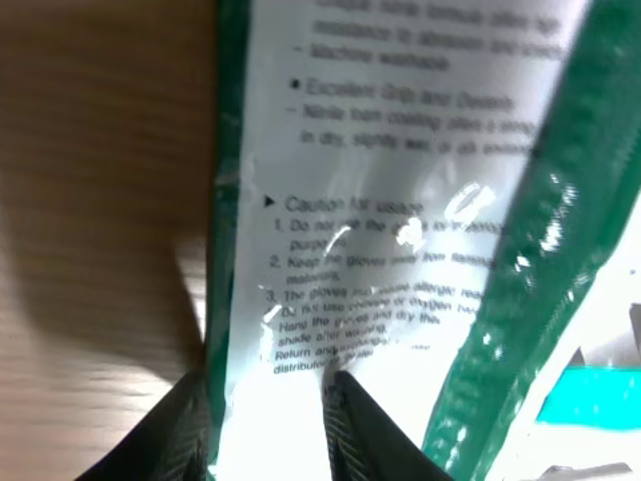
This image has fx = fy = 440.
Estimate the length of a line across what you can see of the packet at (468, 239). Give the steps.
Actual span ≈ 8.7 cm
Endpoints: (211, 239), (616, 239)
Span in the image = 616 - 211 = 405 px
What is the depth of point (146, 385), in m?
0.096
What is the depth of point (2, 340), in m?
0.086
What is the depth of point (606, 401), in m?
0.122
